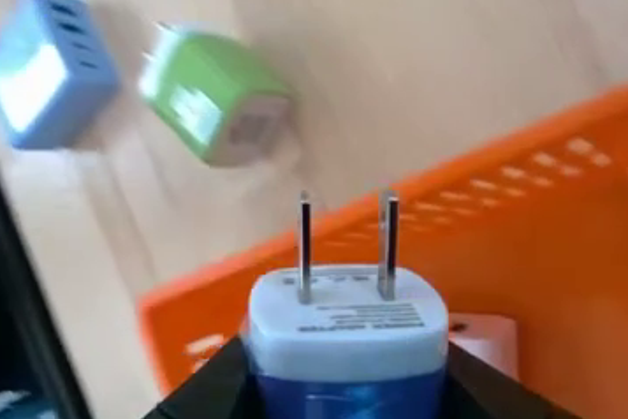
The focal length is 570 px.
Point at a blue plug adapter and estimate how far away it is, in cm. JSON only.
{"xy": [347, 331], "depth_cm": 8.0}
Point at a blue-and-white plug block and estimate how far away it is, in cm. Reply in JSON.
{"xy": [50, 73], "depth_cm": 23.2}
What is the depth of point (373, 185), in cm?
18.7
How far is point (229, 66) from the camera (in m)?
0.181
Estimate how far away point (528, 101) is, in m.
0.156
